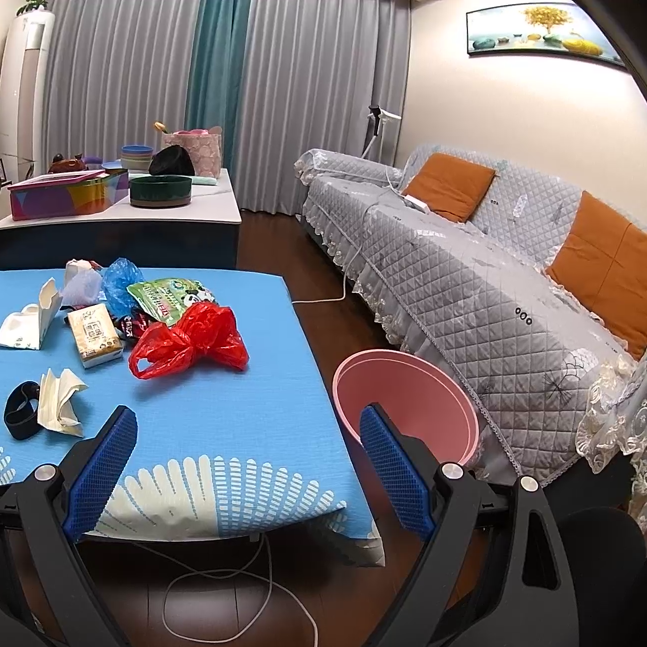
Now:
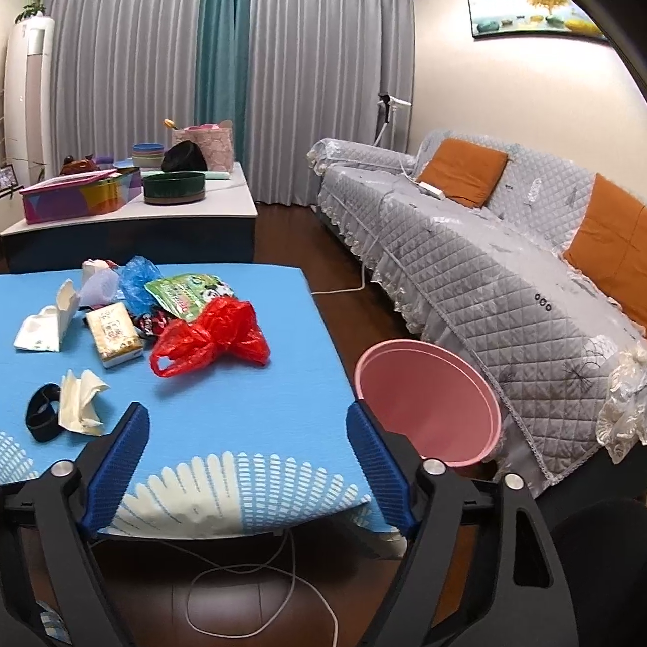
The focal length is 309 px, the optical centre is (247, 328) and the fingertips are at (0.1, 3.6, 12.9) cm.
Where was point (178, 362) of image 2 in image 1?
[157, 364]
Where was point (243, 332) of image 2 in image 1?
[222, 337]
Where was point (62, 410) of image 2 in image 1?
[41, 408]
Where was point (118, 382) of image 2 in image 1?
[97, 383]
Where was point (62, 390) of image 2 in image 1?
[42, 388]
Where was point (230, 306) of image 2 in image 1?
[211, 311]
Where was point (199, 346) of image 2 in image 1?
[179, 349]
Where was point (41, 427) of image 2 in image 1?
[19, 424]
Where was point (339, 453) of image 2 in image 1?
[316, 459]
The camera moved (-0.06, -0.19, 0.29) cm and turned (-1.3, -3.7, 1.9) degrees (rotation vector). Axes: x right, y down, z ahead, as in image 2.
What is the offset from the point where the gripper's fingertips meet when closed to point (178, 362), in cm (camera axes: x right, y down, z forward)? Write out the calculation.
Same point in image 1: (157, 364)
Lens distortion: small
With the camera's turn undone = (157, 364) rotated by (1.3, 3.7, -1.9) degrees = (180, 359)
Parallax in y = 359 - 362 = -3 px, too small to triangulate
Depth by eye ≈ 32.0 cm
Right of the camera ≈ -7.3 cm
Down from the camera ≈ 3.6 cm
Offset = (right, down, depth) - fingertips = (-7.3, 3.6, 32.0) - (0.1, 3.6, 12.9) = (-7.4, 0.0, 19.1) cm
Between the fingers? no
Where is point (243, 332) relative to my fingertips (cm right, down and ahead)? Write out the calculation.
Same point in image 1: (222, 337)
Lens distortion: small
With the camera's turn undone = (222, 337) rotated by (1.3, 3.7, -1.9) degrees = (242, 330)
Parallax in y = 330 - 332 = -2 px, too small to triangulate
Depth by eye ≈ 34.9 cm
Right of the camera = (x - centre x) · depth / focal length = (243 - 247) · 34.9 / 309 = -0.5 cm
Down from the camera = (y - centre y) · depth / focal length = (332 - 328) · 34.9 / 309 = 0.5 cm
Offset = (right, down, depth) - fingertips = (-0.5, 0.5, 34.9) - (0.1, 3.6, 12.9) = (-0.6, -3.1, 22.0) cm
Between the fingers? no
